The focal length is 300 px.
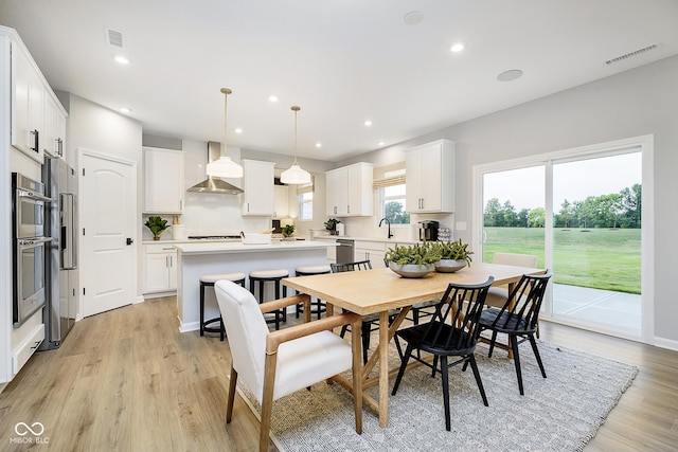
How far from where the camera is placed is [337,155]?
678 cm

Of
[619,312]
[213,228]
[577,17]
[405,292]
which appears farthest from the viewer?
[213,228]

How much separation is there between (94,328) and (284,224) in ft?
15.9

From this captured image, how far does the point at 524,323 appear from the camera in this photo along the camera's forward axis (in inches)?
88.7

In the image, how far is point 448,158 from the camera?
15.3ft

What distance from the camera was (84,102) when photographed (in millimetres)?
3814

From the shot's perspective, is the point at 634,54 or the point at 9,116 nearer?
the point at 9,116

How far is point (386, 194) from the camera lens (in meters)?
6.27

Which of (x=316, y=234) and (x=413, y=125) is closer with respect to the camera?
(x=413, y=125)

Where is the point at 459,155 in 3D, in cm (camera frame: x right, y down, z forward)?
(186, -110, 469)

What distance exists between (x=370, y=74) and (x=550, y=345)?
10.7ft

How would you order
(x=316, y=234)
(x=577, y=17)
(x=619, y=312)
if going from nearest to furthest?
(x=577, y=17)
(x=619, y=312)
(x=316, y=234)

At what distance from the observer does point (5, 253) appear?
6.70ft

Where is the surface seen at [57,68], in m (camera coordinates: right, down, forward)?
(-2.85, -1.60, 3.07)

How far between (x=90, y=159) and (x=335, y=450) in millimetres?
4434

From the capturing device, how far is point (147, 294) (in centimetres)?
479

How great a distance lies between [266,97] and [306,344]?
3.10 meters

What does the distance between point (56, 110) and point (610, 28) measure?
5248 millimetres

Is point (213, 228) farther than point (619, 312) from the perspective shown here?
Yes

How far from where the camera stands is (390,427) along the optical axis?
1.76m

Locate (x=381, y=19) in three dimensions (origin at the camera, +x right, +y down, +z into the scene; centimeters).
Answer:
(33, -158, 233)

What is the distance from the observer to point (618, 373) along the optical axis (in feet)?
7.82

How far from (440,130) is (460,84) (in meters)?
1.60
